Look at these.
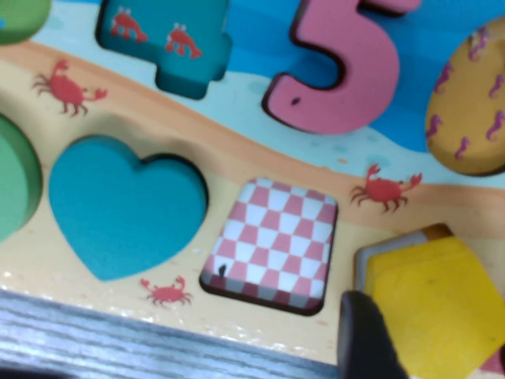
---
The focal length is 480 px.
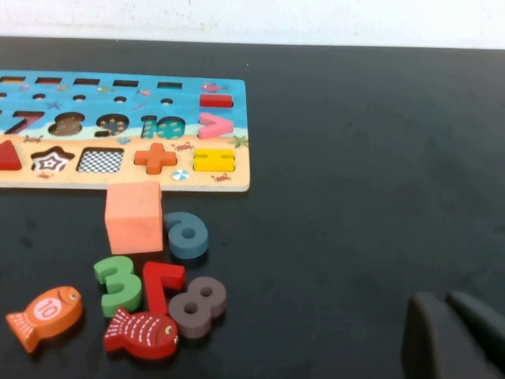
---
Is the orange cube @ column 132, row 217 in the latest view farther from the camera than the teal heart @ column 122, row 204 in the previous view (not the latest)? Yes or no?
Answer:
yes
